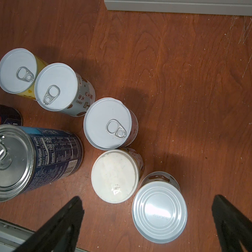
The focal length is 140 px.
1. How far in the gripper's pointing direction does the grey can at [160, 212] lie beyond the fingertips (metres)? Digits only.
0.058
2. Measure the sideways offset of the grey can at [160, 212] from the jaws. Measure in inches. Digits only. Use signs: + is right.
0.8
